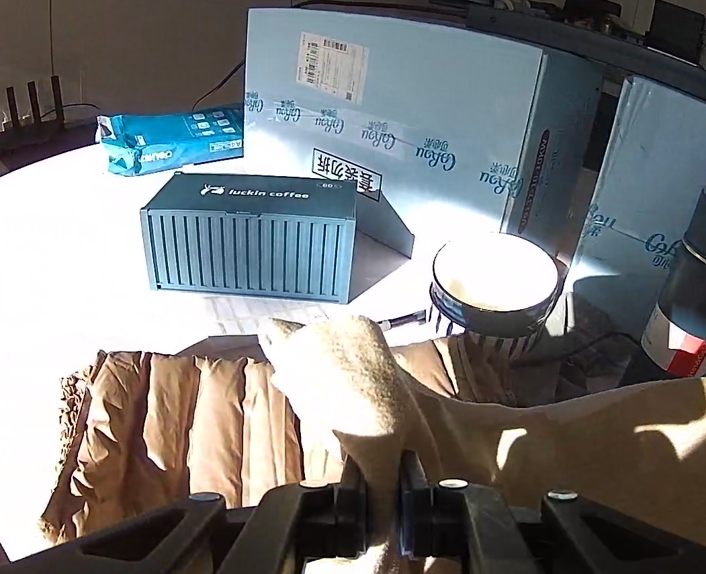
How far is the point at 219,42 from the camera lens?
2.01 meters

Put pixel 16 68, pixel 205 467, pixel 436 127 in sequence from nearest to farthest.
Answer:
pixel 205 467
pixel 436 127
pixel 16 68

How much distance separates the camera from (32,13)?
1.37m

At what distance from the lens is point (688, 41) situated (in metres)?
2.75

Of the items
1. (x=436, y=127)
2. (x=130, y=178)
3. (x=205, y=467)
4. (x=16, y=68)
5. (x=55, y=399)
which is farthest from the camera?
(x=16, y=68)

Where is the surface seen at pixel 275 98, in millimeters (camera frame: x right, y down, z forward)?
(-115, -279, 699)

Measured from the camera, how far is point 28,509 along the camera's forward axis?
0.28 metres

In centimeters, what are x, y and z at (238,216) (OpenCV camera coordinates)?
(-10.8, -6.8, 46.7)

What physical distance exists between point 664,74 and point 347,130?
380 millimetres

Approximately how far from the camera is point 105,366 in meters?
0.30

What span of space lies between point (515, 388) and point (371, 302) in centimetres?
18.4

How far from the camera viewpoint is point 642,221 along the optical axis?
38.9 cm

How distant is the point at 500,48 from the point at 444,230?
21.4 centimetres

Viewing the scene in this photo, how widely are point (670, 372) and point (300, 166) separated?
1.796 ft

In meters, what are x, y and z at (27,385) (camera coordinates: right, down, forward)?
(-0.295, 0.080, 0.377)

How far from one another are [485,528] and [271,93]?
2.362 feet

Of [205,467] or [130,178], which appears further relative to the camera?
[130,178]

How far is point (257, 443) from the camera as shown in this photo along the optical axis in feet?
0.96

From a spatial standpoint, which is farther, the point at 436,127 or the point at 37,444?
the point at 436,127

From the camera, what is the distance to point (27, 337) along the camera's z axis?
42.9cm

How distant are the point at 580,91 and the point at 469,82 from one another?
0.403 feet

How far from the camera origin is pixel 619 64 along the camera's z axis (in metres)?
0.41

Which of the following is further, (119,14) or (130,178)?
(119,14)
